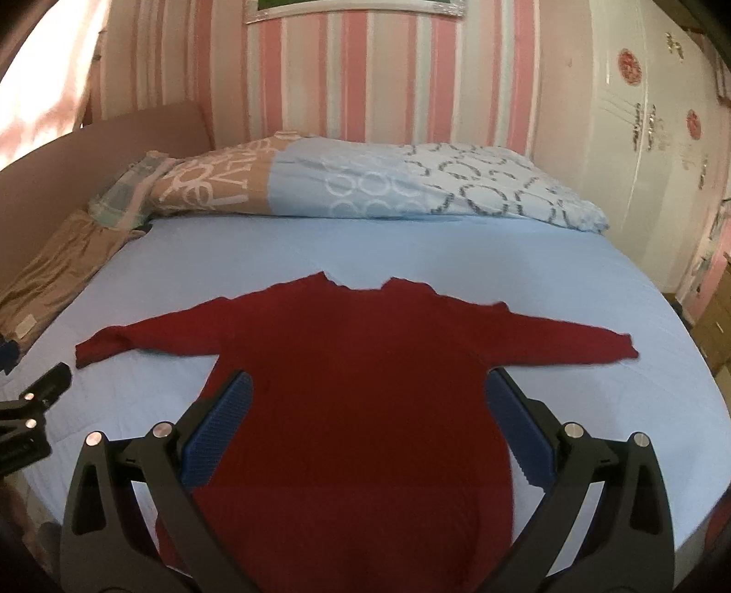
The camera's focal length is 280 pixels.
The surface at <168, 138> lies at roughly 115.3 centimeters from the camera.
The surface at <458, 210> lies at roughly 79.7 centimeters from the camera.
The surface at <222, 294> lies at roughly 53.7 centimeters from the camera.
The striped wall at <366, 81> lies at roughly 131.3 centimeters from the camera.
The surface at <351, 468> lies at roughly 27.1 centimeters from the camera.
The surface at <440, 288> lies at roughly 55.8 centimeters from the camera.
